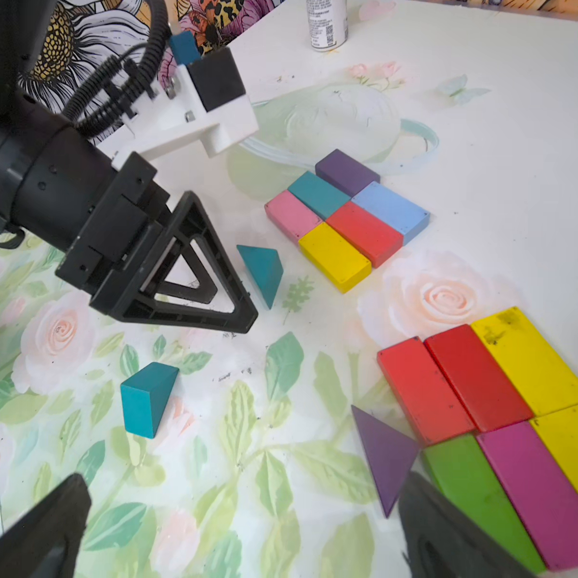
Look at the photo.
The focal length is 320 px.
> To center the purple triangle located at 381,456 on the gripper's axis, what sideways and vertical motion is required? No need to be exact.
Right 8 cm / down 7 cm.
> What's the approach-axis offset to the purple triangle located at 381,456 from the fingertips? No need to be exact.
6 cm.
